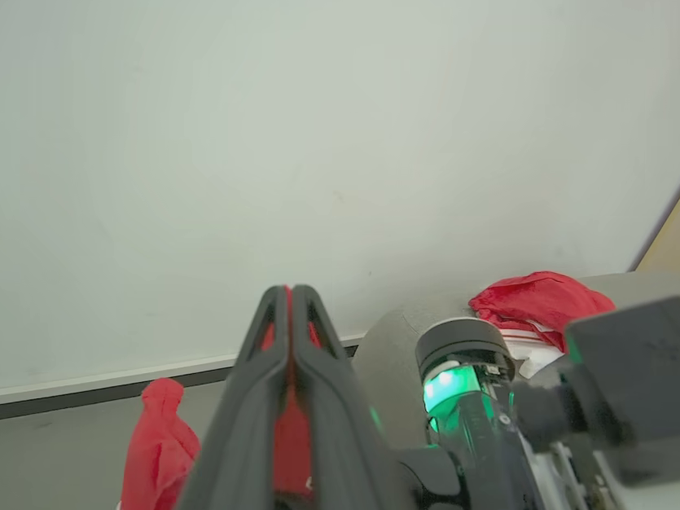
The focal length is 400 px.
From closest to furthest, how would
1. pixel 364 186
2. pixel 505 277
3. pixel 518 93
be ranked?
pixel 364 186, pixel 518 93, pixel 505 277

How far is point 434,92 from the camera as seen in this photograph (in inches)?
31.54

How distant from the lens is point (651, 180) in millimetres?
1458

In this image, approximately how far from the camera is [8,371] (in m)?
0.59

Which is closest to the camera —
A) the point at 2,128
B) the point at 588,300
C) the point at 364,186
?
the point at 2,128

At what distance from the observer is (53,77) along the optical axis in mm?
463

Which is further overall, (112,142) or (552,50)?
(552,50)

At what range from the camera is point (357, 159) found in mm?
780

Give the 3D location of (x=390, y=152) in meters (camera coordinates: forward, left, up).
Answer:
(0.815, -0.098, 0.203)

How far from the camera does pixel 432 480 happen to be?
0.15m

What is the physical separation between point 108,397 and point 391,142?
0.76m

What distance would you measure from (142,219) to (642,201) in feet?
5.37

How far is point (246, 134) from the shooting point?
63.9cm

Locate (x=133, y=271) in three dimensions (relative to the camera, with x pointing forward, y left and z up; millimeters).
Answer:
(639, 354, -28)

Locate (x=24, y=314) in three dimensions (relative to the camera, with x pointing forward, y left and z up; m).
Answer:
(0.569, 0.513, -0.097)

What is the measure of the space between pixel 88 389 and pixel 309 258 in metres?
0.50

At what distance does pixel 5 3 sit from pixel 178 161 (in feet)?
0.92

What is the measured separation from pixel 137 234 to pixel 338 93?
0.42 meters

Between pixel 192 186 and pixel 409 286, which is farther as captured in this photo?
pixel 409 286

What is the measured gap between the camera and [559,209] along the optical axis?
1.23 m

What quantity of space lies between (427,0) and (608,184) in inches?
36.58

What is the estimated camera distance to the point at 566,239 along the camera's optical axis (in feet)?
4.43

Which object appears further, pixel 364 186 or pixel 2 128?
pixel 364 186
